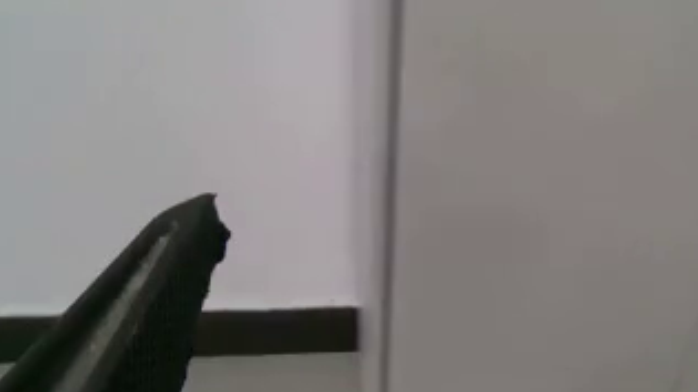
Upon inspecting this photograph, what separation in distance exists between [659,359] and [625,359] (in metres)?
0.023

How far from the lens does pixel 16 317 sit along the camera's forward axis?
66.4 cm

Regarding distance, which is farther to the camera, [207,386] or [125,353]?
[207,386]

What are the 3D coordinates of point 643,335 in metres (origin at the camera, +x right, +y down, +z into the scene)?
(0.181, 0.086, 0.422)

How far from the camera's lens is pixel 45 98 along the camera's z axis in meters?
0.561

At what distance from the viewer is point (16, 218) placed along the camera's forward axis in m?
0.615

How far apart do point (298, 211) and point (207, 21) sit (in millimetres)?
172

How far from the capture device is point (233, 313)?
67.3cm

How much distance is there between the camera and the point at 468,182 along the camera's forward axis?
0.349 metres

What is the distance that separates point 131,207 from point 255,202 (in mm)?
99

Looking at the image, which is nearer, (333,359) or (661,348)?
(661,348)

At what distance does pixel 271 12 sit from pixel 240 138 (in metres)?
0.104

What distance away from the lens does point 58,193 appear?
60.4 centimetres

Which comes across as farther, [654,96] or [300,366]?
[300,366]

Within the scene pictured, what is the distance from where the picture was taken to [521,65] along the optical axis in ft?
1.036

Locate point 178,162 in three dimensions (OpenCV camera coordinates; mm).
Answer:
(-132, -25, 592)

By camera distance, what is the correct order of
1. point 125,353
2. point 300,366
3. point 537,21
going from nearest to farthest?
point 125,353
point 537,21
point 300,366

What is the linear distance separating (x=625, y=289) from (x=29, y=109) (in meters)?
0.439

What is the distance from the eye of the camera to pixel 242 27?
0.534 m

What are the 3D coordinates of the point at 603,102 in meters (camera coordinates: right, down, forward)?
(0.118, -0.043, 0.329)

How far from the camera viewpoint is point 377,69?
0.314 metres

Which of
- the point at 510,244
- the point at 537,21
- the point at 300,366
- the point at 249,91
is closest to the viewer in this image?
the point at 537,21

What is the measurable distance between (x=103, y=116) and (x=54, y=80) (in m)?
0.040
